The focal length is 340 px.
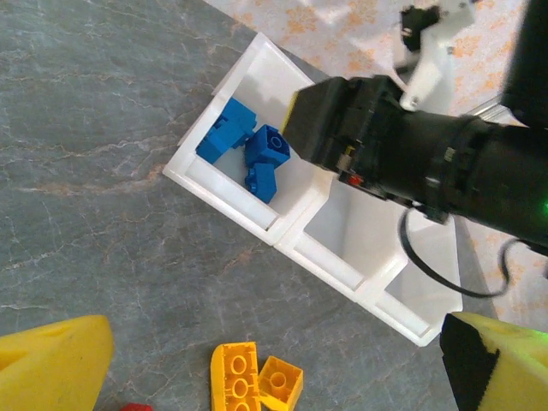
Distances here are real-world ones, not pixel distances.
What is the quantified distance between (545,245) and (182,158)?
0.239 metres

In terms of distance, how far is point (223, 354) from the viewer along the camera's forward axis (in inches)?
10.07

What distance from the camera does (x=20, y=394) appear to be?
0.218ft

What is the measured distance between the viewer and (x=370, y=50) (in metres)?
0.584

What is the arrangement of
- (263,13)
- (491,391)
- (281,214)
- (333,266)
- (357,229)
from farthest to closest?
(263,13), (357,229), (333,266), (281,214), (491,391)

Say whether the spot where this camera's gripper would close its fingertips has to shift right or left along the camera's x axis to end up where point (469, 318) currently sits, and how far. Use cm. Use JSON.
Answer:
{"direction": "right", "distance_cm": 4.8}

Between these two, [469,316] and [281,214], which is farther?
[281,214]

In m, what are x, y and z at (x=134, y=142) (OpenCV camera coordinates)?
(-0.121, -0.057, 0.298)

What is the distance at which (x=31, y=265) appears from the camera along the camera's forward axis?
21.7 centimetres

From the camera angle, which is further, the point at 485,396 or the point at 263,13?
the point at 263,13

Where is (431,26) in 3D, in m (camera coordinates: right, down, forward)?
(0.102, -0.114, 0.210)

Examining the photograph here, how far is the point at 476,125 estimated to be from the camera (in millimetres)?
181

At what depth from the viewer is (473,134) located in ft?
0.595

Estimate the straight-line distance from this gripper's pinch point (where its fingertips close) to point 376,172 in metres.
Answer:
0.150

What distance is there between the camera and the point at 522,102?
0.488 ft

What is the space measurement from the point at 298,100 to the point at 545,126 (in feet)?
0.476

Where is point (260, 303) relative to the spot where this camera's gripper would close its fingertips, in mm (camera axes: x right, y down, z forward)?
(-10, 57, 222)

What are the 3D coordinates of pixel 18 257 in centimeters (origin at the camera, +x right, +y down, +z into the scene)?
(-16.2, 3.3, 21.5)

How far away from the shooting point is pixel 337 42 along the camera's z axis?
56.2 centimetres

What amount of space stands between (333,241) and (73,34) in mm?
342

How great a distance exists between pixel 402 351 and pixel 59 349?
430 millimetres

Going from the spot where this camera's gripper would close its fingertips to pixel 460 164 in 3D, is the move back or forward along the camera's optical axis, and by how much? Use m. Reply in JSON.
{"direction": "forward", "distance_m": 0.086}

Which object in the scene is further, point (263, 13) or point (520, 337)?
point (263, 13)

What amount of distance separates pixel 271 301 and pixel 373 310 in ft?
0.398

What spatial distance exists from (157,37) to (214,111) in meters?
0.167

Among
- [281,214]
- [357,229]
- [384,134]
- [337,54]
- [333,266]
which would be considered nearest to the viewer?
[384,134]

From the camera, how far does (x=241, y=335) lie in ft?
0.957
